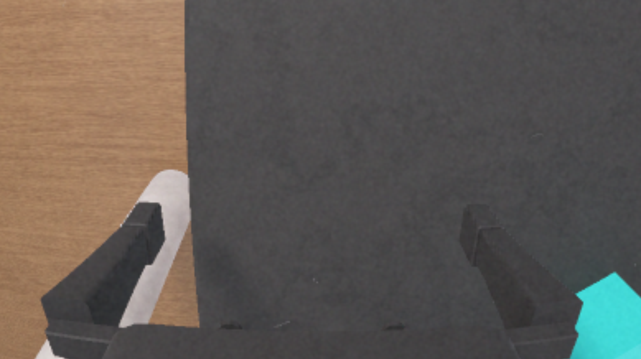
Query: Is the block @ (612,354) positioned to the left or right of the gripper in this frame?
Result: right
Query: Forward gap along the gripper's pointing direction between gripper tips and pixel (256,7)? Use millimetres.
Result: 25 mm
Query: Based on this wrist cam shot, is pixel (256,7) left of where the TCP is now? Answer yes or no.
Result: yes
